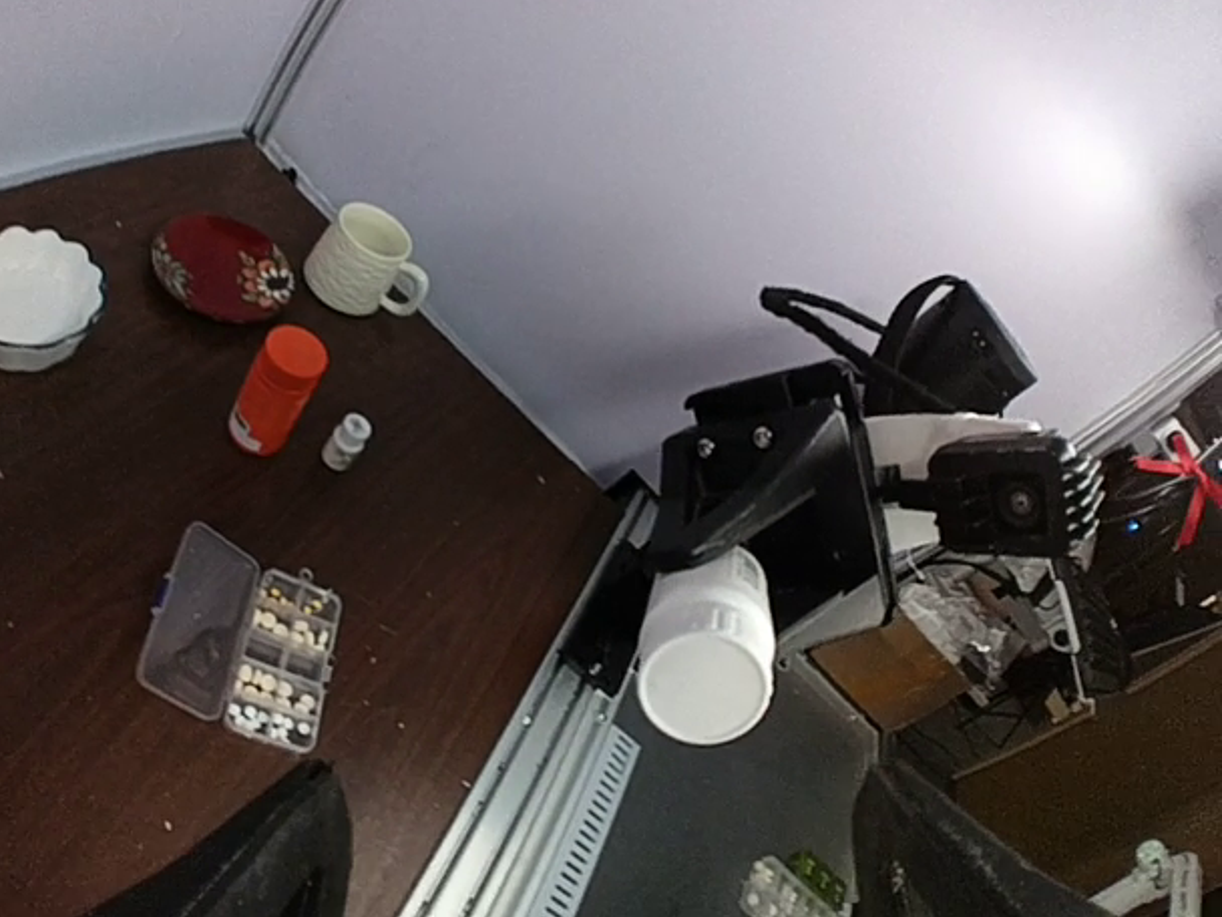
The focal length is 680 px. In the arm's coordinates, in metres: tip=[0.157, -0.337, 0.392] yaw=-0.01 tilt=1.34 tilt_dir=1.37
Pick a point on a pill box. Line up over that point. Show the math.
Pill box: at (242, 638)
Spot straight below the gripper: (193, 912)
Gap right in the image ≈ -0.023 m, after correcting for the viewing angle (in raw pixels, the point is right of the landing spot)
Gap up in the image ≈ 0.188 m
Image right, in the arm's axes = (cos(yaw), sin(yaw)) = (cos(-0.01), sin(-0.01)) = (1.000, -0.010)
Image up, in the arm's axes = (-sin(yaw), cos(yaw)) = (0.010, 1.000)
Move = gap right × image right + gap up × image up = -0.023 × (1.000, -0.010) + 0.188 × (0.010, 1.000) = (-0.021, 0.188) m
Goal = tip + move = (0.157, -0.337) + (-0.021, 0.188) = (0.136, -0.149) m
Distance to move = √((-0.021)² + 0.188²) = 0.189 m
Already lined up (within 0.02 m)? 0.189 ≥ 0.02, so no
